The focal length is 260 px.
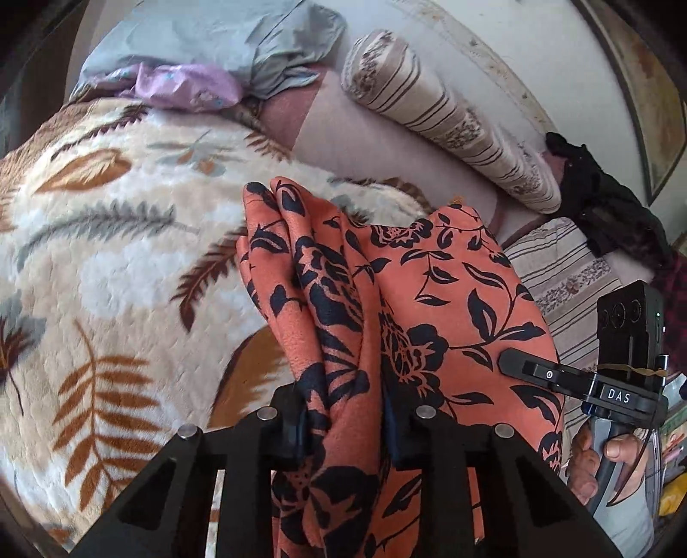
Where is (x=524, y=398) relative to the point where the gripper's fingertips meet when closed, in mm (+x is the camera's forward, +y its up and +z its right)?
(1, -32, 118)

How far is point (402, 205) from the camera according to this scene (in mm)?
584

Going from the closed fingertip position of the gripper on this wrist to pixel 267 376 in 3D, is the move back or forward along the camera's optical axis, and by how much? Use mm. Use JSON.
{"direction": "forward", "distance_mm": 96}

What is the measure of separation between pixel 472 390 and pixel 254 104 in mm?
630

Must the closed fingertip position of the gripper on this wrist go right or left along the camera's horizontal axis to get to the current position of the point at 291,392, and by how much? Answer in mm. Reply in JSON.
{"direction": "left", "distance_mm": 19}

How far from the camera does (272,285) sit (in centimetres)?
11.7

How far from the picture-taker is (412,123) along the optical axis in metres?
0.475

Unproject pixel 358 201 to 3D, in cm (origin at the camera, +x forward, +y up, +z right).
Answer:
(50.1, 18.8, 3.2)

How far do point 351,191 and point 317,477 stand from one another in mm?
520

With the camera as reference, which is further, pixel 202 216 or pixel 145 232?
pixel 202 216

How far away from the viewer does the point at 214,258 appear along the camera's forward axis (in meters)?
0.264

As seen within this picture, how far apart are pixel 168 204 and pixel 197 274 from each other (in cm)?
11.4

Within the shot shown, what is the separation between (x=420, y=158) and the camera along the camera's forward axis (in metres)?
0.560

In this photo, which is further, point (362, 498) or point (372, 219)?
point (372, 219)

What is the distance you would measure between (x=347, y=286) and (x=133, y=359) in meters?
0.187

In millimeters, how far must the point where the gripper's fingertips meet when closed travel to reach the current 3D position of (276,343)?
137

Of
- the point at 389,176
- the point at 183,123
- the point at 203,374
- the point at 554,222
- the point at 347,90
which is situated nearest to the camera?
the point at 203,374

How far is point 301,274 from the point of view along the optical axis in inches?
4.73

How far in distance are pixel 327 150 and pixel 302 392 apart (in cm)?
54.9

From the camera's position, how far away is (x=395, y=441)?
0.245 ft

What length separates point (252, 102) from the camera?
44.1 centimetres

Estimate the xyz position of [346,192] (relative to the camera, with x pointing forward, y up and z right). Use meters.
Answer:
(0.496, 0.204, 0.008)

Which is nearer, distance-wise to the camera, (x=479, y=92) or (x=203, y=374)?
(x=203, y=374)

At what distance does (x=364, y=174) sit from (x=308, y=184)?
182 mm

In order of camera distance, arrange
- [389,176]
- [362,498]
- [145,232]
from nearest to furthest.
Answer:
[362,498], [145,232], [389,176]

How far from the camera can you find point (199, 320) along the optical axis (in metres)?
0.219

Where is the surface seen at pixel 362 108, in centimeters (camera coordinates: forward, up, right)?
(47.3, 41.2, 4.4)
